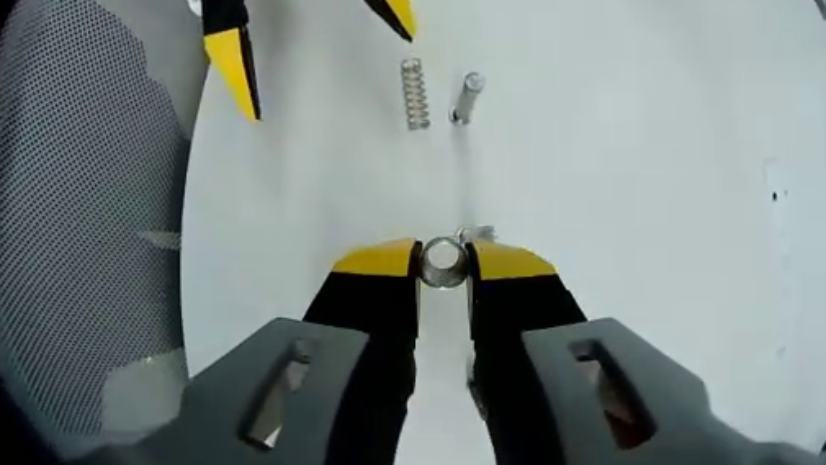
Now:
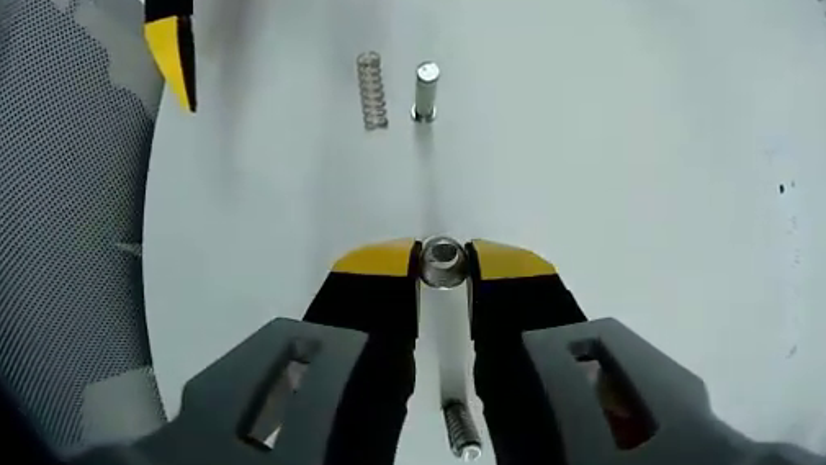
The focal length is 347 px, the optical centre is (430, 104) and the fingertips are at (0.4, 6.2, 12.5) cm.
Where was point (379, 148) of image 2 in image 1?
[417, 147]
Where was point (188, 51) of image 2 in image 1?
[249, 61]
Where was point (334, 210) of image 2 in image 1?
[375, 204]
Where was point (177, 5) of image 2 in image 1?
[236, 17]
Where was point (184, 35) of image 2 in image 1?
[244, 45]
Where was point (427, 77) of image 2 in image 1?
[474, 87]
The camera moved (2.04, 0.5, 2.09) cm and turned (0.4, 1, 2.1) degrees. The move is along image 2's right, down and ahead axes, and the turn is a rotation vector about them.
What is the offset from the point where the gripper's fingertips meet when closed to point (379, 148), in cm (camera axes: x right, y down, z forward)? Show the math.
In image 1: (417, 147)
Lens distortion: small
Corrected for the turn = (417, 147) rotated by (-0.4, -1, -2.1) degrees = (413, 150)
Parallax in x = 413 - 379 = 34 px
Pixels from centre = 413 - 430 = -17 px
Depth = (focal length × move right - pixels from centre × move ahead) / parallax = (347 × 2.04 - (-17) × 2.09) / 34 = (707.88 - (-35.53)) / 34 = 743.41 / 34 = 21.9 cm
Right of the camera = (x - centre x) × depth / focal length = (379 - 430) × 21.9 / 347 = -3.2 cm
Down from the camera = (y - centre y) × depth / focal length = (148 - 104) × 21.9 / 347 = 2.8 cm
From the fingertips = (right, down, depth) - fingertips = (-3.2, 2.8, 21.9) - (0.4, 6.2, 12.5) = (-3.6, -3.4, 9.4) cm
Would the fingertips close on that exact spot? no
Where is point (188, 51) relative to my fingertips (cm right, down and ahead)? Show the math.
In image 1: (249, 61)
Lens distortion: too large to triangulate
Depth ≈ 14.1 cm
Right of the camera ≈ -12.0 cm
Down from the camera ≈ -2.6 cm
From the fingertips = (right, down, depth) - fingertips = (-12.0, -2.6, 14.1) - (0.4, 6.2, 12.5) = (-12.4, -8.8, 1.6) cm
Would the fingertips close on that exact spot? no
